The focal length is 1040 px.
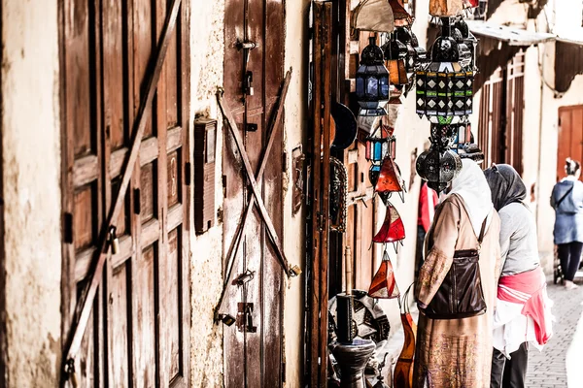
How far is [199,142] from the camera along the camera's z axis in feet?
14.8

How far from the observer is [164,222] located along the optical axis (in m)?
4.05

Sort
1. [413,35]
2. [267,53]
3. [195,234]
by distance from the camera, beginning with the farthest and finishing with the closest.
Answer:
[413,35], [267,53], [195,234]

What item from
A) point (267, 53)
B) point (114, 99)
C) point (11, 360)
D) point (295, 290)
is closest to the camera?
point (11, 360)

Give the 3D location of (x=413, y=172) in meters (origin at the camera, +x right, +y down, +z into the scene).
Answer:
(1.26, -0.23, 10.73)

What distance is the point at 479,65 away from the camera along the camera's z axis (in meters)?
12.4

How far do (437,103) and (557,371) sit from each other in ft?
10.9

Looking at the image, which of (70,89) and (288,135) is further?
(288,135)

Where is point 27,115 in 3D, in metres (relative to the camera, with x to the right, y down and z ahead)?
(-0.72, -0.21, 2.83)

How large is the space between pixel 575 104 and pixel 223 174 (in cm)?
1259

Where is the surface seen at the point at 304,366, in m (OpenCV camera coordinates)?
(0.09, 1.17, 7.05)

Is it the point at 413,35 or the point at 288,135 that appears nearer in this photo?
the point at 288,135

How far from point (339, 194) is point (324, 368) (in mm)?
1170

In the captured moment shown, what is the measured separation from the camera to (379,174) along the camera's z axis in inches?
298

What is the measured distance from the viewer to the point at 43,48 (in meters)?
2.90

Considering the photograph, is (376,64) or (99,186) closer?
(99,186)

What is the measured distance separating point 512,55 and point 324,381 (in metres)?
8.11

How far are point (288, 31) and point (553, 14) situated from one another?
450 inches

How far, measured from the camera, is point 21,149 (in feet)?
9.23

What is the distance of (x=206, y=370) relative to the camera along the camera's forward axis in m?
4.84

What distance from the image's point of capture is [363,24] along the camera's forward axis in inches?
274

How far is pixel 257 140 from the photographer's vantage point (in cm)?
561

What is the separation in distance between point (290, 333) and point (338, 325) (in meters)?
0.38
